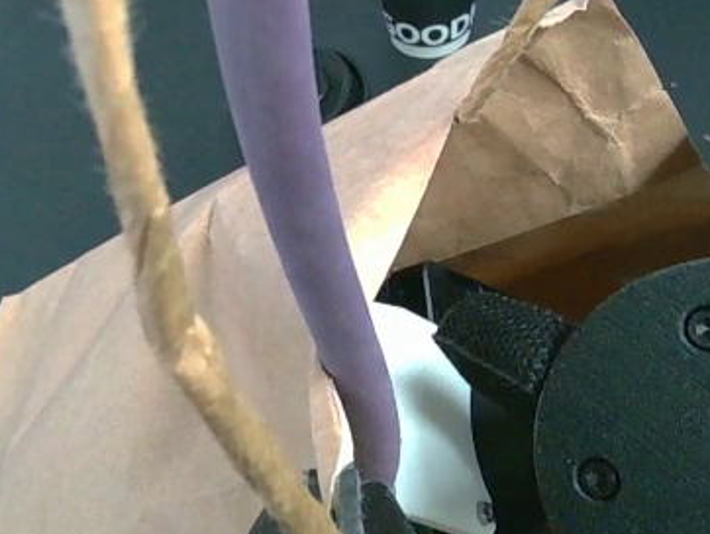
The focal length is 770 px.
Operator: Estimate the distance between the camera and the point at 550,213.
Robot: approximately 21.5 cm
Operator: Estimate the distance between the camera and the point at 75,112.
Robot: approximately 59.2 cm
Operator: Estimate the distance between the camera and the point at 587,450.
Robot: approximately 11.7 cm
